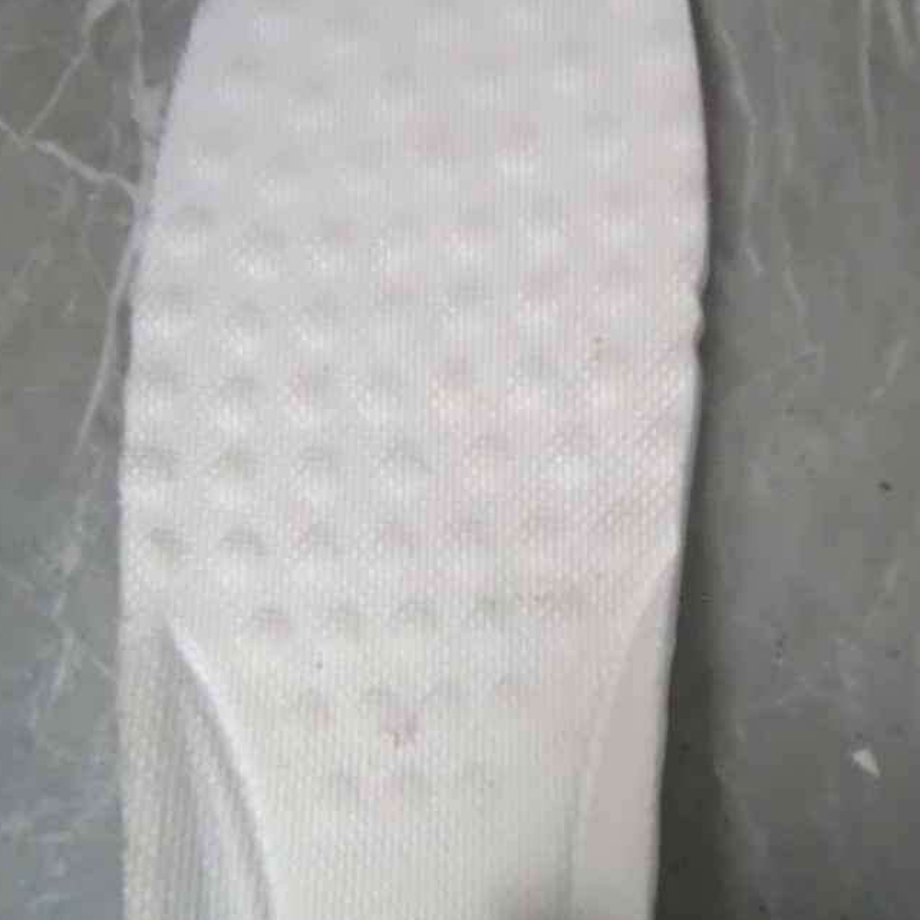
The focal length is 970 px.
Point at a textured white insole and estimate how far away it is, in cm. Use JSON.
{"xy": [418, 345], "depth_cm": 11.9}
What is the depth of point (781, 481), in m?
0.116
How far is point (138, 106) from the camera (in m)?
0.133
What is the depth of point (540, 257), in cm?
11.9
